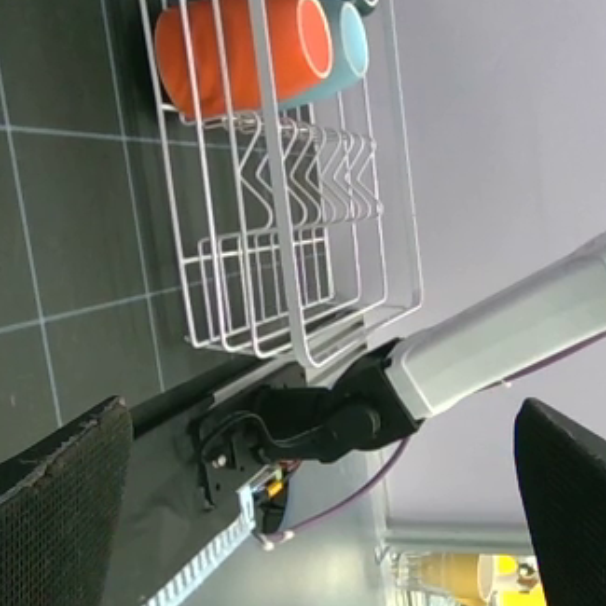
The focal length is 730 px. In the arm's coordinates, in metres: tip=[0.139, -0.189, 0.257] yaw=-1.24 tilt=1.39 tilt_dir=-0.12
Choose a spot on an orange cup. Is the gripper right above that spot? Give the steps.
Orange cup: pixel (301, 38)
Where the gripper would land: left of the picture
Offset right in the picture: about 0.245 m
Offset up in the picture: about 0.270 m
Picture right, in the arm's axes = (cos(yaw), sin(yaw)) = (cos(-1.24), sin(-1.24)) = (0.325, -0.946)
Picture up, in the arm's axes = (-sin(yaw), cos(yaw)) = (0.946, 0.325)
Move = offset right * picture right + offset up * picture up = 0.245 * (0.325, -0.946) + 0.270 * (0.946, 0.325) = (0.335, -0.144) m
New position = tip + move = (0.139, -0.189) + (0.335, -0.144) = (0.474, -0.333) m
Length of the move = sqrt(0.335^2 + (-0.144)^2) = 0.365 m
Lined up (within 0.02 m)? 0.365 >= 0.02, so no
